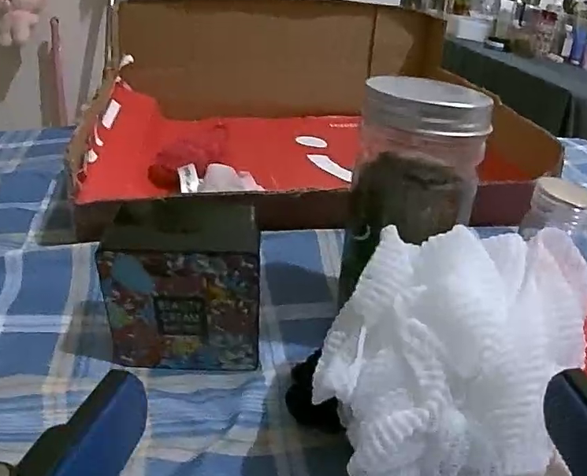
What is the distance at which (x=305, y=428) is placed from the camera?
193 mm

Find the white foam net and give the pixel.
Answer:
[457, 367]

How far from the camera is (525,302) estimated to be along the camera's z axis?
0.14 m

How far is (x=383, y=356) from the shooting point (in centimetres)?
14.1

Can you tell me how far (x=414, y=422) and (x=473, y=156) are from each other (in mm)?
115

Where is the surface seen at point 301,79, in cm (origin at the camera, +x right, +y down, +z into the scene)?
(0.7, -17.8, 52.6)

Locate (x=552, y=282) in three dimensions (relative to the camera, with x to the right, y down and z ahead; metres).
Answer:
(0.083, 0.014, 0.139)

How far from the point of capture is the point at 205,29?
475mm

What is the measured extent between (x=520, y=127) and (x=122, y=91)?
39.0 cm

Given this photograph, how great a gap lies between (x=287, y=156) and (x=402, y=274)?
29.5 cm

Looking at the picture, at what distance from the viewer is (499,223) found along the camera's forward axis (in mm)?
352

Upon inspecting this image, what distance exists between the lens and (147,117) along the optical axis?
453 millimetres

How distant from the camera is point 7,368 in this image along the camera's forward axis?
202mm

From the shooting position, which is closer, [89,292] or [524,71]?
[89,292]

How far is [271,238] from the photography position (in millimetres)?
301

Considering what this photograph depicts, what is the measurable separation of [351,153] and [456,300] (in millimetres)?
349

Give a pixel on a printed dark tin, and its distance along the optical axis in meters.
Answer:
(179, 300), 0.199 meters

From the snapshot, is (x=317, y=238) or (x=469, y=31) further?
(x=469, y=31)

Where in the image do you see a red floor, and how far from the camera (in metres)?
(279, 138), 0.480 metres

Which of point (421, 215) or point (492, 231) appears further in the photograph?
point (492, 231)
